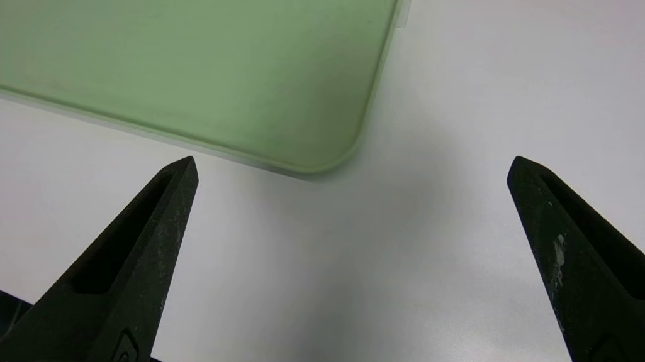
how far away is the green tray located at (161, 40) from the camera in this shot ~30.1 centimeters
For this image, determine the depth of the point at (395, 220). ~24.5 centimeters
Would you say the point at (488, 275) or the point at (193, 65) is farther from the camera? The point at (193, 65)
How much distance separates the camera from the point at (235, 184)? ~27.1 centimeters
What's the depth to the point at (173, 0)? ~30.5 centimeters
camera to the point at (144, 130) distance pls ~29.1 centimeters
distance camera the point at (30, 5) ~33.4 centimeters
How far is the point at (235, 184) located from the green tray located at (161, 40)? ~12.6 centimeters
